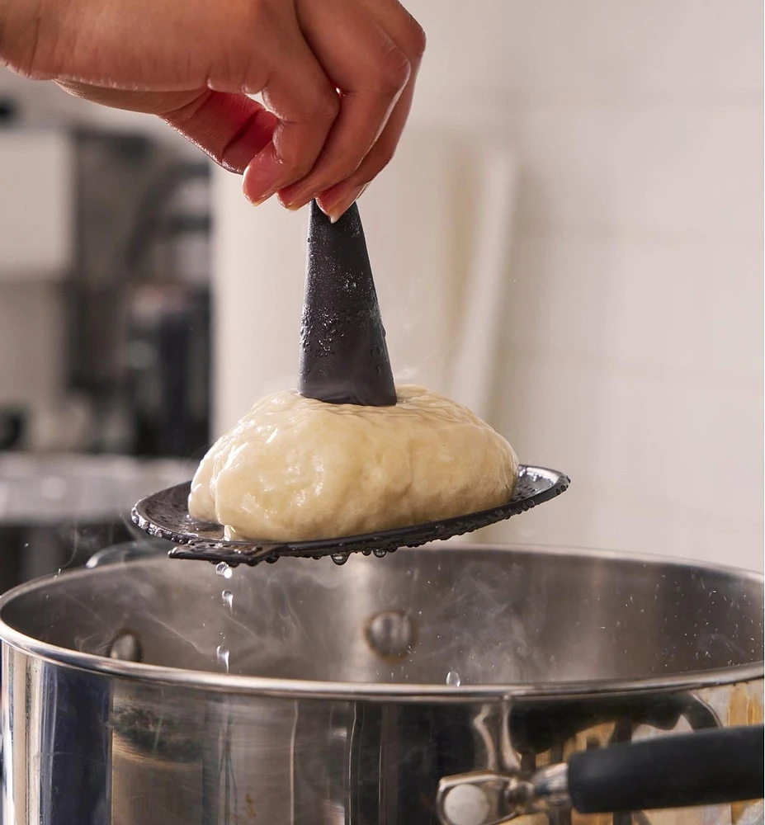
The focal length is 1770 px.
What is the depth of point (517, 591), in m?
0.64
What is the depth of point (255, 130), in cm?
61.4
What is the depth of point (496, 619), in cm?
64.4
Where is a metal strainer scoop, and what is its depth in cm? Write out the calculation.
Position in the image: (333, 380)
Edge pixels: (287, 555), (356, 209)
Span in the image = √((356 − 287)² + (555 − 209)²) = 353 px
Physical span ≈ 11.4 cm
Depth = focal length × physical span ÷ span in the image = 1770 × 11.4 ÷ 353 = 57.2 cm
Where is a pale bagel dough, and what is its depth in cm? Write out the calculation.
Position in the image: (350, 467)
Edge pixels: (191, 484), (513, 452)
Span in the image = √((513 − 191)² + (484 − 452)²) = 324 px
Physical span ≈ 10.4 cm
Depth = focal length × physical span ÷ span in the image = 1770 × 10.4 ÷ 324 = 56.8 cm
